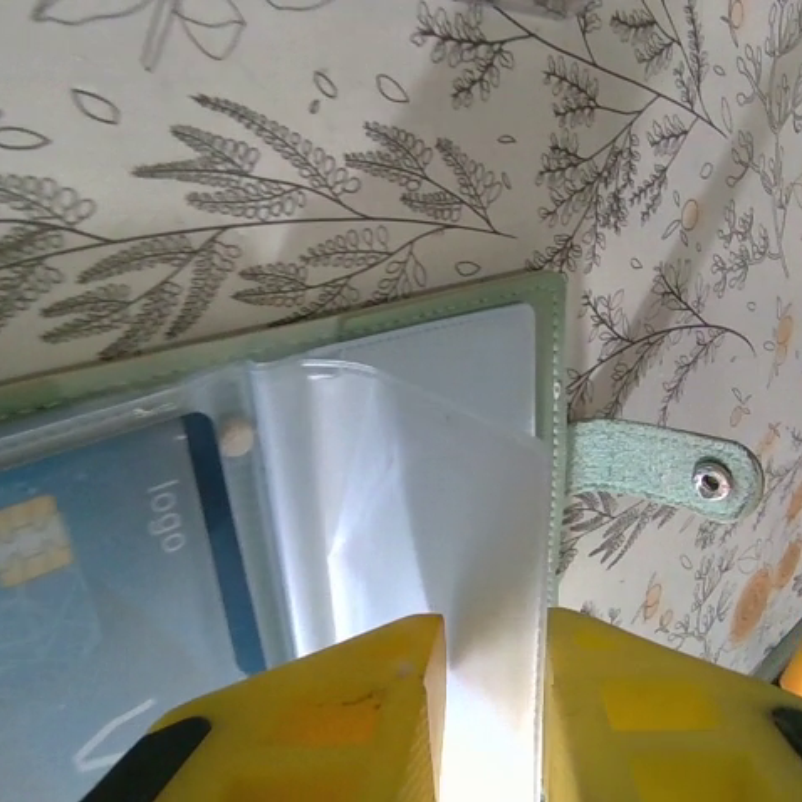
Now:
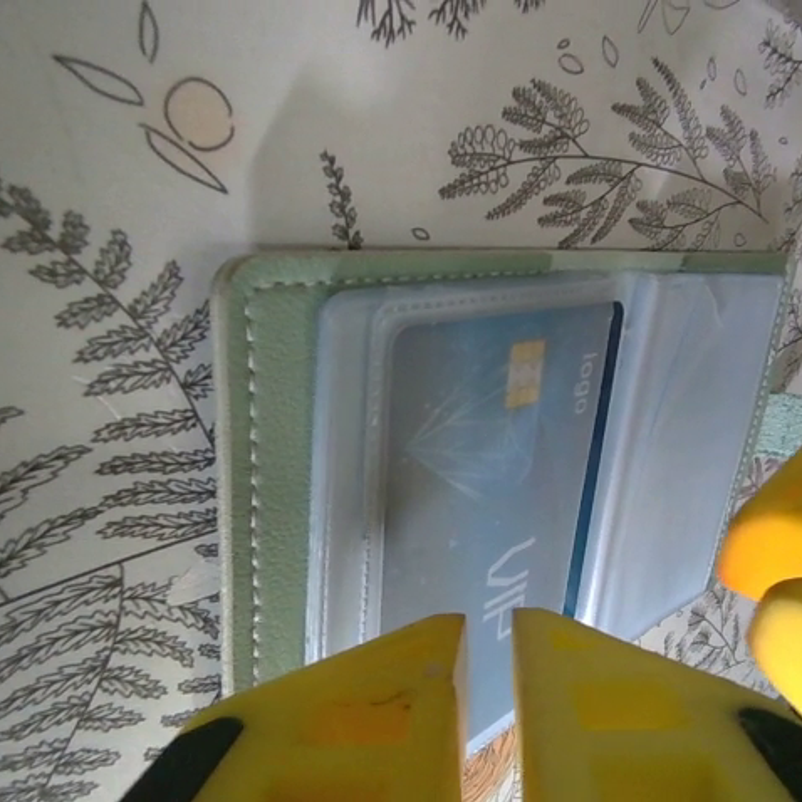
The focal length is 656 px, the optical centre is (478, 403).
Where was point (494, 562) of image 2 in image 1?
[80, 747]
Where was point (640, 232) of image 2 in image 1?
[261, 304]
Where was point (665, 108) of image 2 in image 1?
[247, 150]
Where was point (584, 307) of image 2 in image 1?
[121, 437]
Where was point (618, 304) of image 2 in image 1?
[194, 416]
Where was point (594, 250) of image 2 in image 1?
[161, 351]
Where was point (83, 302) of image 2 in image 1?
out of view
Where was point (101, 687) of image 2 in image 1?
out of view
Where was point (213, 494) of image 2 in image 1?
out of view
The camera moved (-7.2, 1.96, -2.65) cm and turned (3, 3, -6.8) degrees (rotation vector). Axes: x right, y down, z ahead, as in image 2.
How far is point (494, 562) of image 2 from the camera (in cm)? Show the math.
In image 1: (80, 747)
Lens distortion: small
With the camera's turn undone = (80, 747) rotated by (-3, -3, 6.8) degrees = (-24, 750)
Shift in x = -24 - 494 = -518 px
Pixels from centre = -24 - 478 = -502 px
Depth = (focal length * move right - pixels from centre * move ahead) / shift = (656 * (-7.2) - (-502) * (-2.65)) / (-518) = (-4723.2 - 1330.3) / (-518) = -6053.5 / (-518) = 11.7 cm
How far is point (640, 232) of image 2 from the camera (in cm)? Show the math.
In image 1: (261, 304)
Lens distortion: small
With the camera's turn undone = (261, 304) rotated by (-3, -3, 6.8) degrees = (236, 310)
Shift in x = 236 - 640 = -404 px
Pixels from centre = 236 - 478 = -242 px
Depth = (focal length * move right - pixels from centre * move ahead) / shift = (656 * (-7.2) - (-242) * (-2.65)) / (-404) = (-4723.2 - 641.3) / (-404) = -5364.5 / (-404) = 13.3 cm
